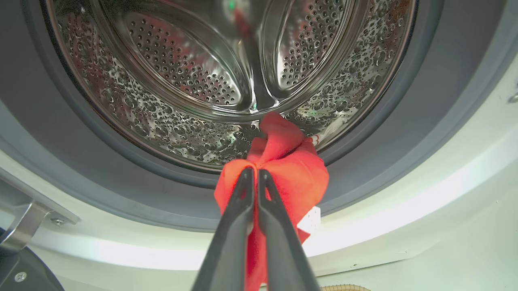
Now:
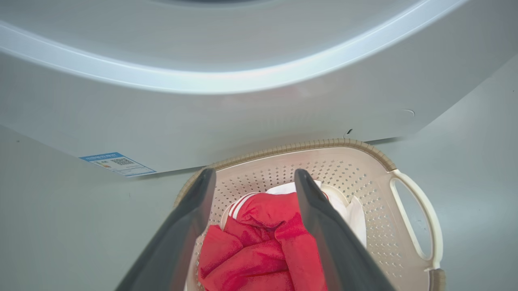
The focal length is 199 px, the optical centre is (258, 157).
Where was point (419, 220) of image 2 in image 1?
out of view
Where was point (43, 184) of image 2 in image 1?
out of view
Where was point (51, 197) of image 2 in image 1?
out of view
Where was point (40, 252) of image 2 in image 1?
out of view
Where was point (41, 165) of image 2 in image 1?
out of view
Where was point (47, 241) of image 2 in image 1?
out of view
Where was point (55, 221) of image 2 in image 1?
out of view
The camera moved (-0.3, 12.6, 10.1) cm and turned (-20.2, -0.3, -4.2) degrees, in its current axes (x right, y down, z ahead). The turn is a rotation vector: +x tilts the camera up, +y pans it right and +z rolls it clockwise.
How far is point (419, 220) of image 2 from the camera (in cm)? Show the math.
Same point in image 1: out of view, so can't triangulate
Depth ~ 37.7 cm
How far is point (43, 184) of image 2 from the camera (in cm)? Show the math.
Same point in image 1: out of view, so can't triangulate
Depth ~ 31.8 cm
